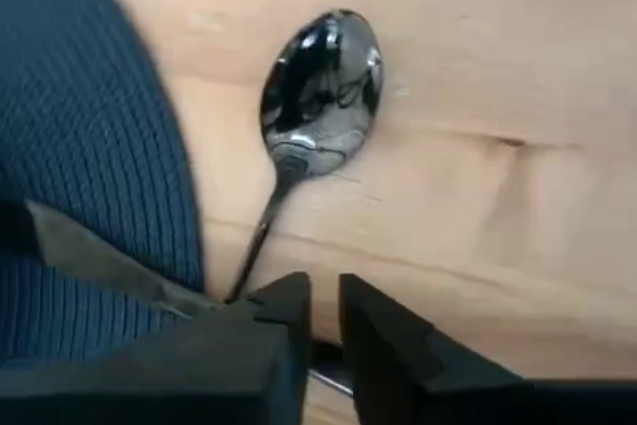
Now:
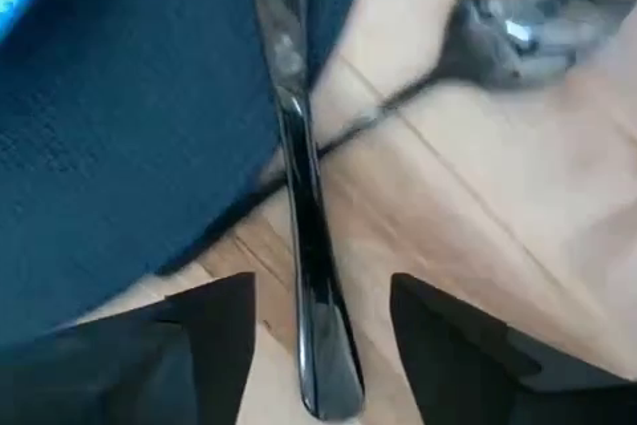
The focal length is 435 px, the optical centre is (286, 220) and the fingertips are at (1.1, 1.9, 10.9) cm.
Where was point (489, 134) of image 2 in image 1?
[351, 202]
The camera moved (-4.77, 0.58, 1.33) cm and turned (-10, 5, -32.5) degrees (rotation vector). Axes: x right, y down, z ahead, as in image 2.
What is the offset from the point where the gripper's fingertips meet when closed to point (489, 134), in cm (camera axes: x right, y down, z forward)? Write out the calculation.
Same point in image 1: (351, 202)
Lens distortion: small
Without the rotation = (351, 202) rotated by (10, -5, 32.5) degrees = (336, 157)
Disparity in x = 336 − 489 = -153 px
Pixels from centre = 336 − 286 = 50 px
Depth = (focal length × move right − pixels from centre × move ahead) / disparity = (435 × (-4.77) − 50 × 1.33) / (-153) = (-2074.95 − 66.5) / (-153) = -2141.45 / (-153) = 14.0 cm
Right of the camera = (x − centre x) × depth / focal length = (489 − 286) × 14.0 / 435 = 6.5 cm
Down from the camera = (y − centre y) × depth / focal length = (134 − 220) × 14.0 / 435 = -2.8 cm
Offset = (right, down, depth) − fingertips = (6.5, -2.8, 14.0) − (1.1, 1.9, 10.9) = (5.4, -4.7, 3.1) cm
Is that point where the fingertips would close? no
